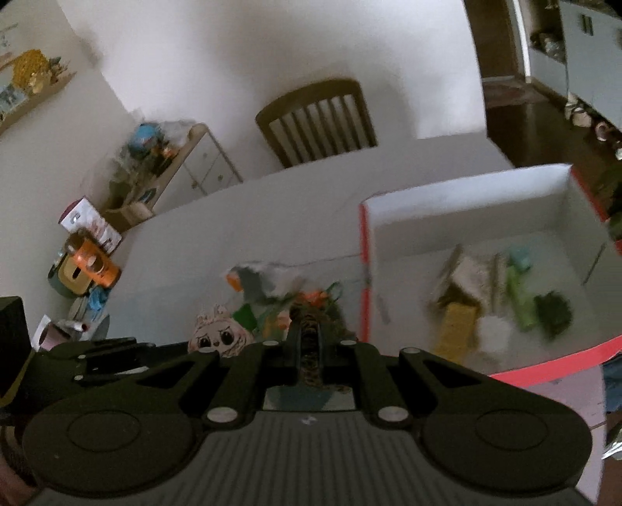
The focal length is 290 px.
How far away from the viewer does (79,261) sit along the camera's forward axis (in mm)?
650

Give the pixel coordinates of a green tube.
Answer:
(521,295)

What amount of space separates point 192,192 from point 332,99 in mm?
693

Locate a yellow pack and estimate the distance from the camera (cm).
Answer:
[455,323], 25.6 cm

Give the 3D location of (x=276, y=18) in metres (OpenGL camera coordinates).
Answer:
(-0.121, 0.923, -0.829)

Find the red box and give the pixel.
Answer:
(363, 272)

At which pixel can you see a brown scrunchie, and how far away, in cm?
[308, 331], 11.6 cm

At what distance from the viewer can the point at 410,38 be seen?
2.776 feet

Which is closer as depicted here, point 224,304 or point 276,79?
point 224,304

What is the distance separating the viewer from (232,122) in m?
1.210

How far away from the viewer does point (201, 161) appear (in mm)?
1201

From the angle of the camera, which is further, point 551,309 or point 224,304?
point 224,304

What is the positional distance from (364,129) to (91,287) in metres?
1.179

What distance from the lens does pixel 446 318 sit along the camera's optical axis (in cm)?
26.3

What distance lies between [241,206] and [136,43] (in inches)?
44.40

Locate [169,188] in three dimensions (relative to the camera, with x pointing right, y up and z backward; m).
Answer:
(-0.535, 0.269, -1.010)

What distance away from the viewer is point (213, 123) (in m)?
1.223

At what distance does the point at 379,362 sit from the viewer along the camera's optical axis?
0.080 m

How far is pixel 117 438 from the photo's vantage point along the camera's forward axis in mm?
40

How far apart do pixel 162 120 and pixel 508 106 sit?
2.425 metres

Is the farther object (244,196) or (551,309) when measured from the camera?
(244,196)
